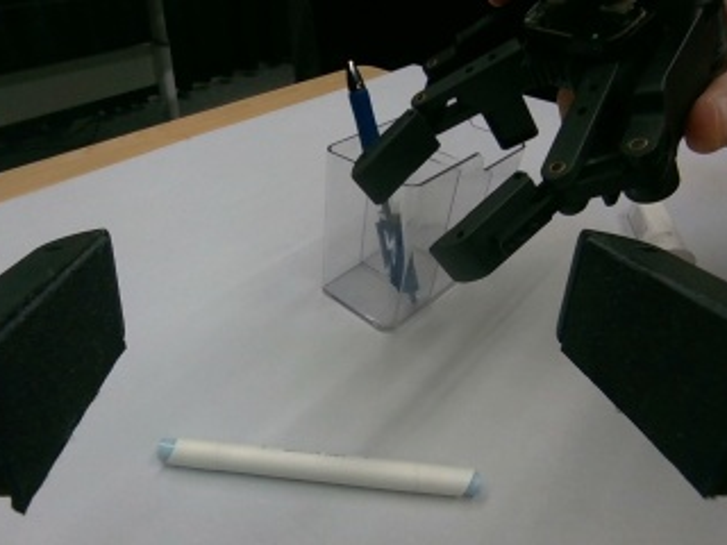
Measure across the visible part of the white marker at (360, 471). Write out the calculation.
Physical size ~ 14.8 cm
Edges: (159, 451), (480, 484)
Size in the image = sqrt((480 - 159)**2 + (484 - 451)**2) = 323 px
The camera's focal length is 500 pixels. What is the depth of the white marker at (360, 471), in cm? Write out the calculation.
Depth = focal length * physical size / size in the image = 500 * 14.8 / 323 = 22.9 cm
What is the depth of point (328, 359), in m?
0.287
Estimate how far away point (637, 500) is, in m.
0.223
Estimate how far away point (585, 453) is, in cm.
24.2
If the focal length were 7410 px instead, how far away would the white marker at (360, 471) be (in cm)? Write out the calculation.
Depth = focal length * physical size / size in the image = 7410 * 14.8 / 323 = 339.5 cm
